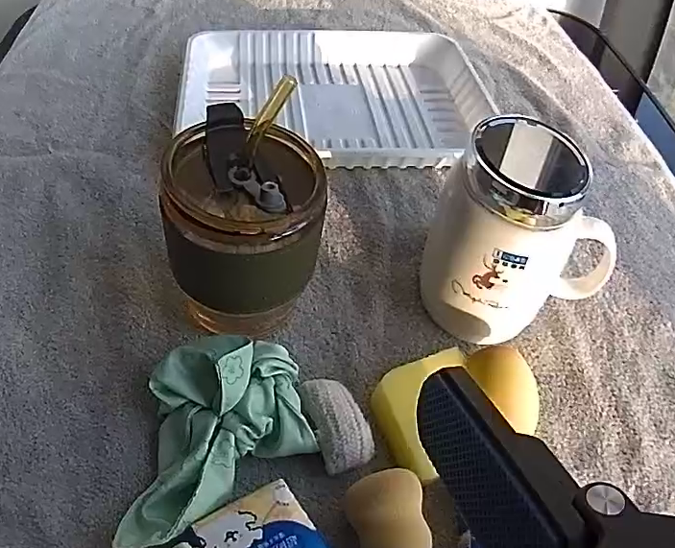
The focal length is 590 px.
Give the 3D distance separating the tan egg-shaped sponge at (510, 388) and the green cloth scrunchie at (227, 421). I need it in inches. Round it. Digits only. 6
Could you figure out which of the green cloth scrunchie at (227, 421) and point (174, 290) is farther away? point (174, 290)
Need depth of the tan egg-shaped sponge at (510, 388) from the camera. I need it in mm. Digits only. 323
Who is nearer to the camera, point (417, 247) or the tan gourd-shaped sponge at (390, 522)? tan gourd-shaped sponge at (390, 522)
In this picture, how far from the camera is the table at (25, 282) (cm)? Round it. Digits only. 37
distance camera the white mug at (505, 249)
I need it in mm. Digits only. 317
